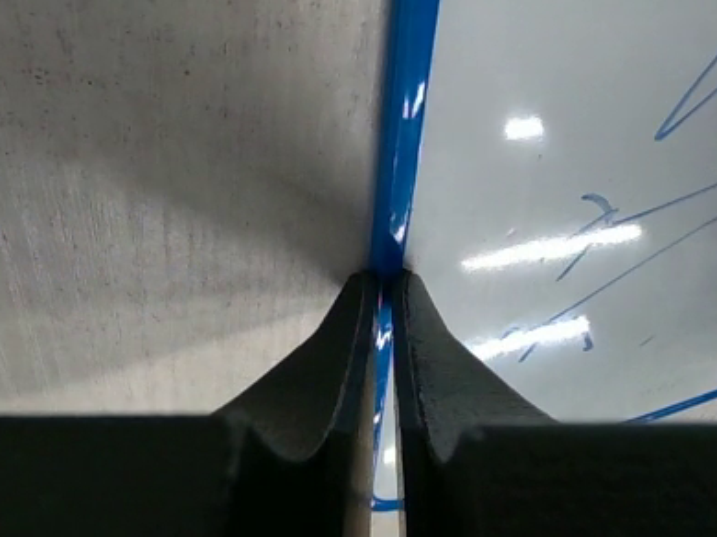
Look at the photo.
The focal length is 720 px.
1. How far must the arm move sideways so the gripper is aligned with the whiteboard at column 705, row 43?
Options: 59 millimeters left | 59 millimeters right
59 millimeters right
2. Looking down the gripper's axis, how far ahead of the tips is the whiteboard? A rough figure will do.
26 millimeters
